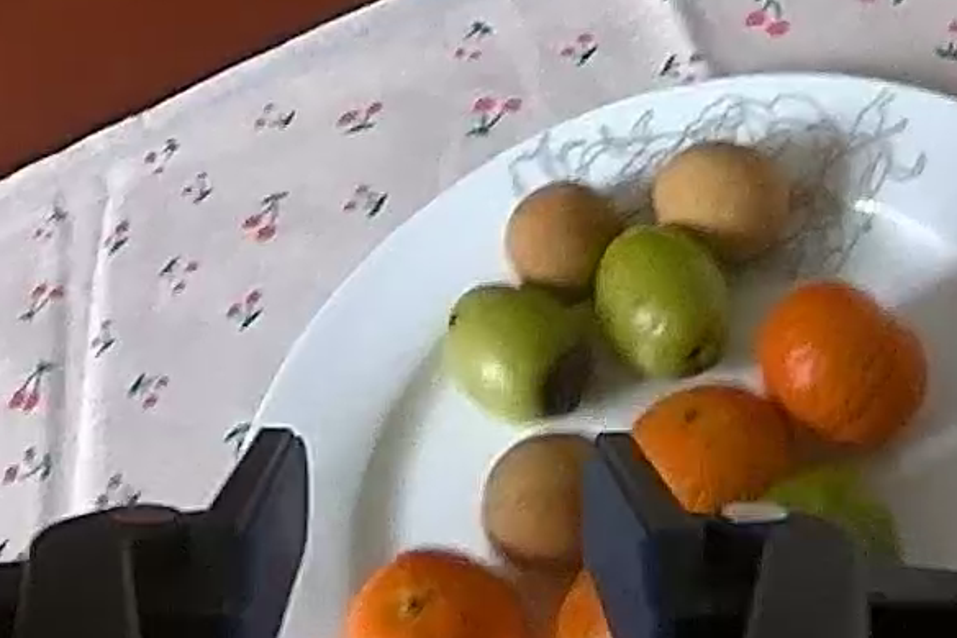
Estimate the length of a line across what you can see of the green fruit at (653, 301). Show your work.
Actual size ≈ 2.7 cm
Edge pixels: (595, 301), (726, 301)
Size in the image = 726 − 595 = 131 px
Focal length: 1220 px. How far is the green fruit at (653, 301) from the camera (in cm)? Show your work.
Depth = focal length × actual size / size in the image = 1220 × 2.7 / 131 = 25.1 cm
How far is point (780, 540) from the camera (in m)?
0.089
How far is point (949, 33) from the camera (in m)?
0.293
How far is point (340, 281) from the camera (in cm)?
32.4
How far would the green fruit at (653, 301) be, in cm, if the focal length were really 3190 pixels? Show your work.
Depth = focal length × actual size / size in the image = 3190 × 2.7 / 131 = 65.7 cm
